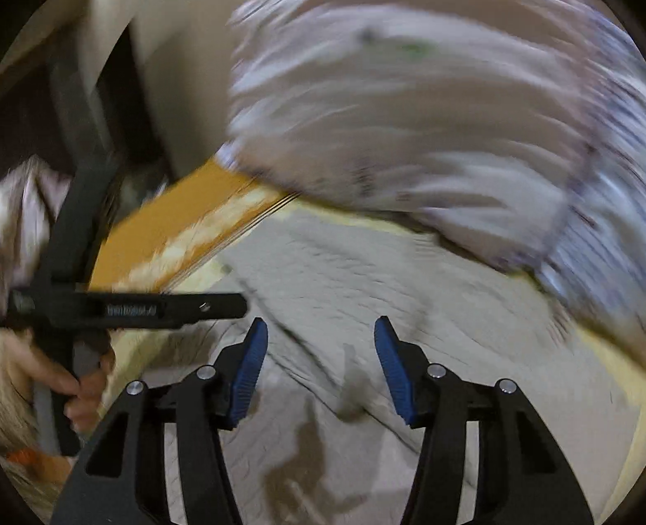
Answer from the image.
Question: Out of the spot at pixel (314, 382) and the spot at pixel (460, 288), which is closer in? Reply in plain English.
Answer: It's the spot at pixel (314, 382).

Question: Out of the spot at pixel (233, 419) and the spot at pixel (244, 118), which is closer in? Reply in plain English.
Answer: It's the spot at pixel (233, 419).

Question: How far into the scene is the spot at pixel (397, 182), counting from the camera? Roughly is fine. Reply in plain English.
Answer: It's about 10 in away.

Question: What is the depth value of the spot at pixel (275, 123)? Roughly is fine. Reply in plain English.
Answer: The depth is 11 in.

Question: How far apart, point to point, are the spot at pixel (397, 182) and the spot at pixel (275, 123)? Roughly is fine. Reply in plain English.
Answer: The distance is about 6 in.

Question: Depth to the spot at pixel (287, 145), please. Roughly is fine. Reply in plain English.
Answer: I'd estimate 11 in.

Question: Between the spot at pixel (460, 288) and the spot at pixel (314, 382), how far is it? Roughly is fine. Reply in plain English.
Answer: About 6 in.

